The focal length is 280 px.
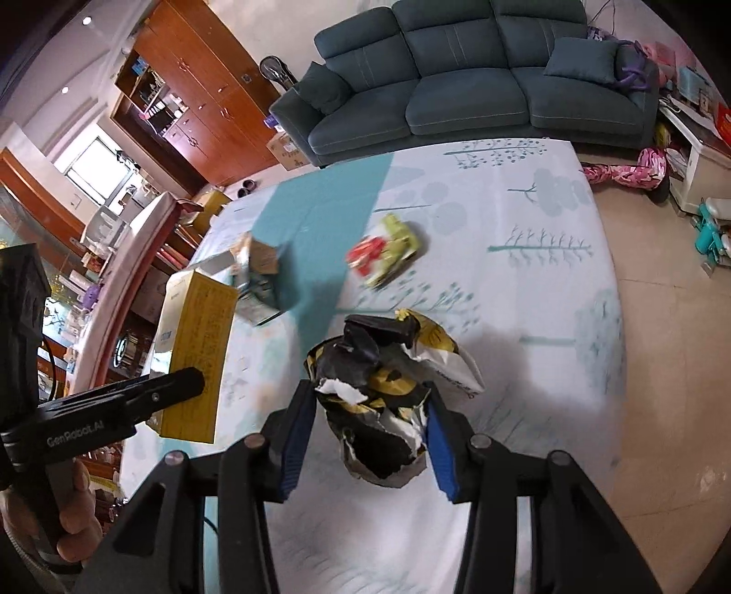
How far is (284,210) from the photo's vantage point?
39.2cm

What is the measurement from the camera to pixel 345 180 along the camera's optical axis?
35.6 centimetres

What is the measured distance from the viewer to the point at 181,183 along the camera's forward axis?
316.2cm

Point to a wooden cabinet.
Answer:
(197,92)

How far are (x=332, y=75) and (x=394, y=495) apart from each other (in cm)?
194.2

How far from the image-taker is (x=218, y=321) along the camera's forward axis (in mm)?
175

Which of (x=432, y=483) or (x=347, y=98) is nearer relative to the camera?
(x=432, y=483)

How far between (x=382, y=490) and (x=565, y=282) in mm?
201

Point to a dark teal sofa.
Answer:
(457, 78)

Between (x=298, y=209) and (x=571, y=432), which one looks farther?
(x=298, y=209)

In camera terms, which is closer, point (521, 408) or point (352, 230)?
point (521, 408)

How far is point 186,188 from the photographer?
3247 millimetres

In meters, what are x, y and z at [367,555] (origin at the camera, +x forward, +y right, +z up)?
(0.142, 0.001, -0.169)

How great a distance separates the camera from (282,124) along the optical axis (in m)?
1.267

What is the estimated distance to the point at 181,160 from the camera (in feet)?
9.852

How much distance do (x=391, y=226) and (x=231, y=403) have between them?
0.773ft

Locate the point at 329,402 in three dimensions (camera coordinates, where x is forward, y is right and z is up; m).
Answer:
(0.105, -0.014, -0.034)

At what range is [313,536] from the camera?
6.41 inches

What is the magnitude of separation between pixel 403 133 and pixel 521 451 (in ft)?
4.494
